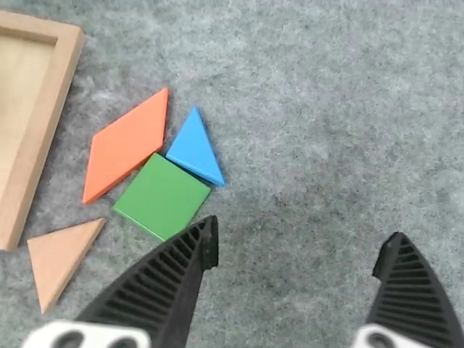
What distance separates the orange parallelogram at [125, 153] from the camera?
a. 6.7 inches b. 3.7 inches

a. 6.7 inches

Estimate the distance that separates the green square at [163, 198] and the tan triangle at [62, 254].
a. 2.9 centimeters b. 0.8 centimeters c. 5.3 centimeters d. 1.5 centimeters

c. 5.3 centimeters

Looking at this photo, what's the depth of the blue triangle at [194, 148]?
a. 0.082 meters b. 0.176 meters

b. 0.176 meters

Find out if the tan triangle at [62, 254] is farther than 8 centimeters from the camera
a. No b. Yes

b. Yes

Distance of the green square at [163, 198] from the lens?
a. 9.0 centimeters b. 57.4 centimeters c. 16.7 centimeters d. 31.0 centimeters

c. 16.7 centimeters

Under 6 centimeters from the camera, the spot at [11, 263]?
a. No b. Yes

a. No

